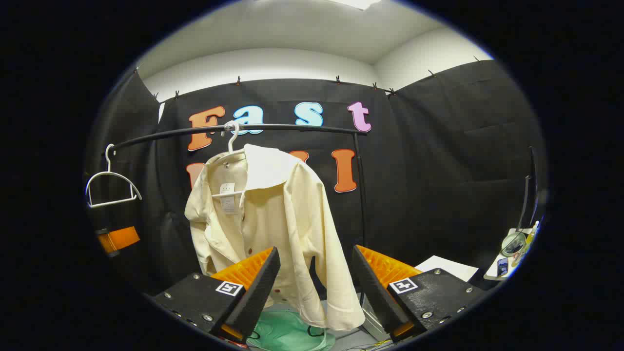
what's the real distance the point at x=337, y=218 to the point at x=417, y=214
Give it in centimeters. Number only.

70.9

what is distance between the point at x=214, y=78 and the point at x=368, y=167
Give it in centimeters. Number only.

150.7

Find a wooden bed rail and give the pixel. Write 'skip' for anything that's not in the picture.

skip

